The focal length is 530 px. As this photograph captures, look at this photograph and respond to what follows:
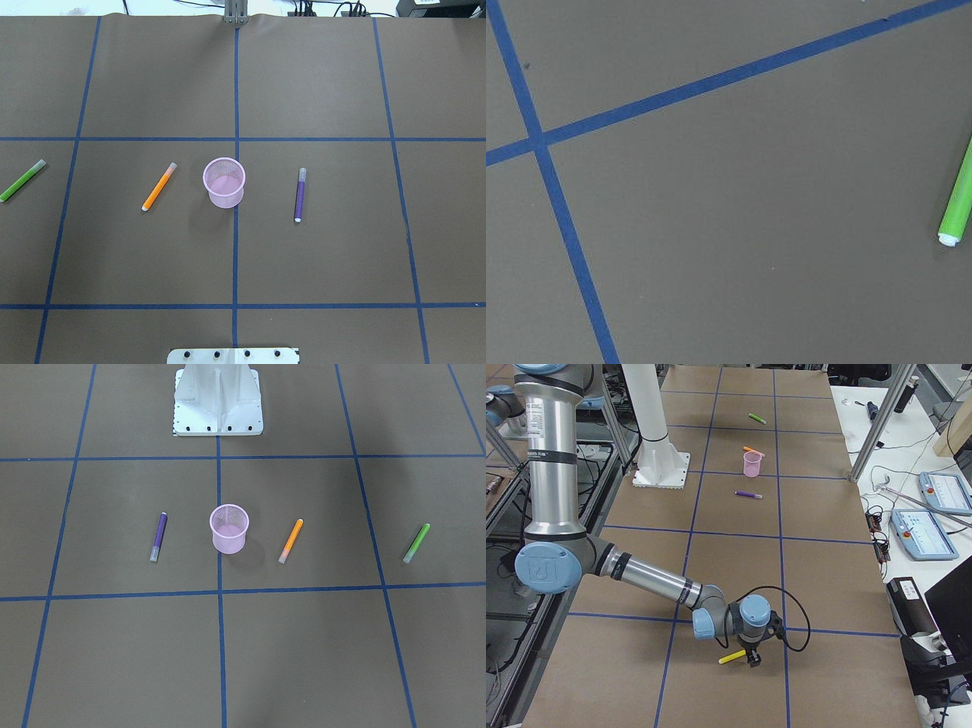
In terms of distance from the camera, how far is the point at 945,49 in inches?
15.48

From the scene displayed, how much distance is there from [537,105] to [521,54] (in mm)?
40

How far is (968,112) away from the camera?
0.390 m

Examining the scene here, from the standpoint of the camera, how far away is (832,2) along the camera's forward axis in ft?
1.293

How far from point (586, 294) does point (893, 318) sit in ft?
0.726

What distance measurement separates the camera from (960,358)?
1.234ft

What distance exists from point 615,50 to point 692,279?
0.175 meters

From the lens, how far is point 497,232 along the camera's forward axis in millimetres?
376

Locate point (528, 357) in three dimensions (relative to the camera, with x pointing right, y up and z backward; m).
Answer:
(-0.142, -0.124, -0.370)

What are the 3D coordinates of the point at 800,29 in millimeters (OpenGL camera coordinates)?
(53, 112, -392)

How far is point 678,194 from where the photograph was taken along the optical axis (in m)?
0.381

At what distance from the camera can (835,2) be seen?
39.4 cm

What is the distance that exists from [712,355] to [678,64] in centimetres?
21.2

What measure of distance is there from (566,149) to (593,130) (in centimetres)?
2.4

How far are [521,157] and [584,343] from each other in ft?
0.462

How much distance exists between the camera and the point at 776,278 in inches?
14.88

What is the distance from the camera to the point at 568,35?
1.273ft

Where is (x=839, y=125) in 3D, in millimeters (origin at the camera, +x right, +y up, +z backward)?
(81, 41, -387)
